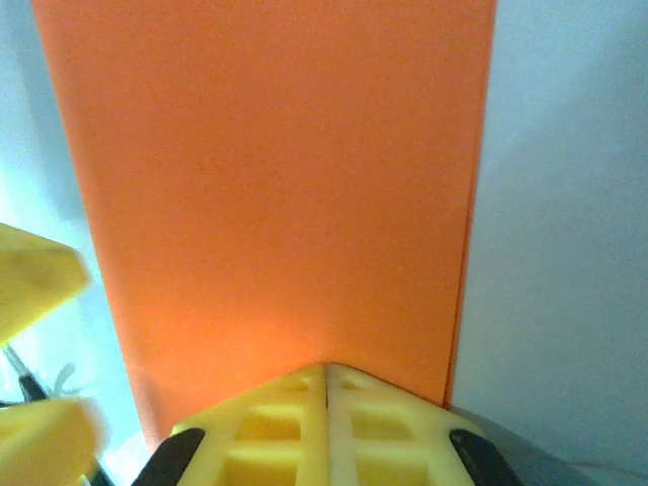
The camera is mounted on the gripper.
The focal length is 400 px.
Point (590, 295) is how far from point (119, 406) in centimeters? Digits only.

24.8

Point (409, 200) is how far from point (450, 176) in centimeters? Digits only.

0.8

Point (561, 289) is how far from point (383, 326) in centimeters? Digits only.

3.3

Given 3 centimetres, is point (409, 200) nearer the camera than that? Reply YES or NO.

NO

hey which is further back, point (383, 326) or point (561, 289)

point (383, 326)

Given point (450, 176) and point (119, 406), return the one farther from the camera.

point (119, 406)

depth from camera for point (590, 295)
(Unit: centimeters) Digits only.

5.4

